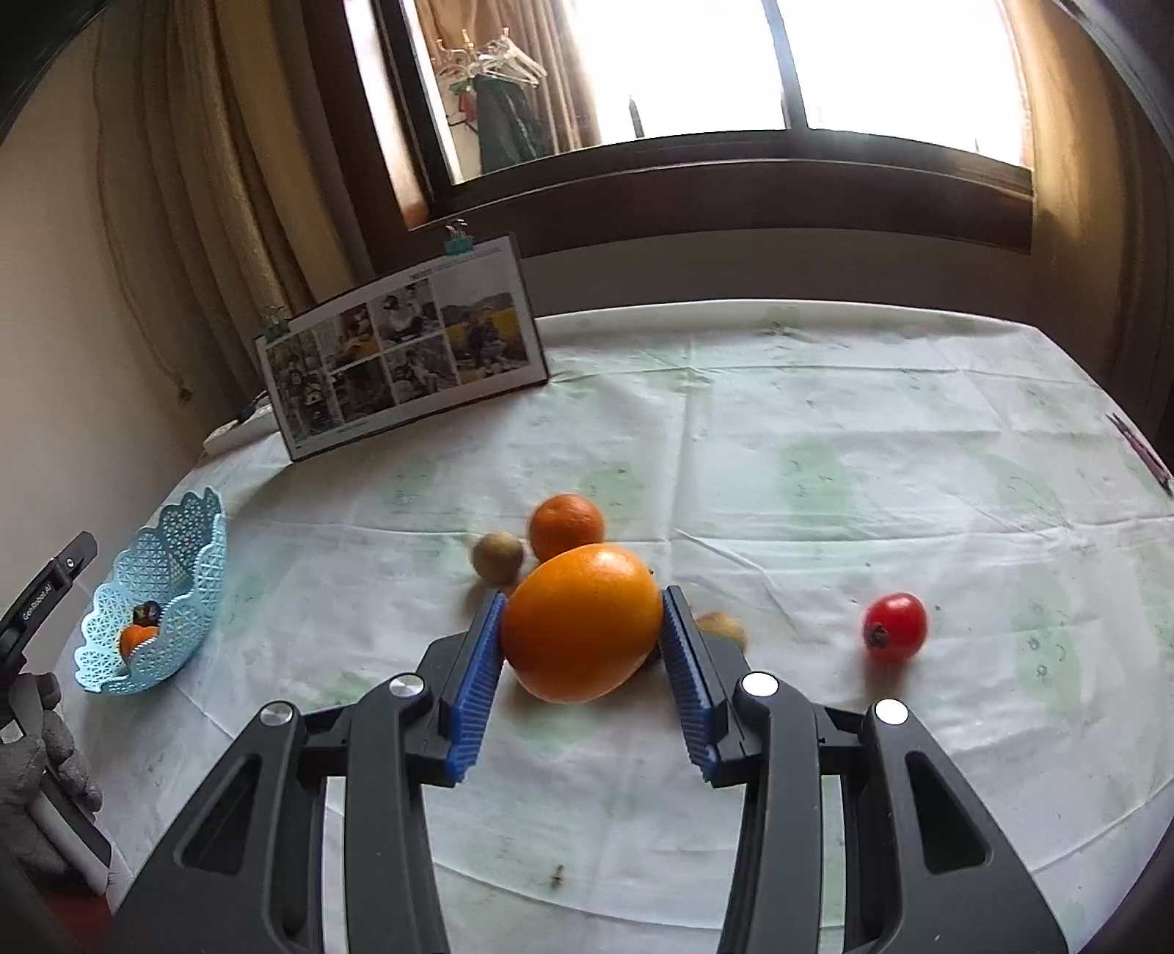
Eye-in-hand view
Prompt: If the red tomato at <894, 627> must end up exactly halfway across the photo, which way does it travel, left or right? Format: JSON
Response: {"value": "left"}

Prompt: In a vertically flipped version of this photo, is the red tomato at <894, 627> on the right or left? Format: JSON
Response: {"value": "right"}

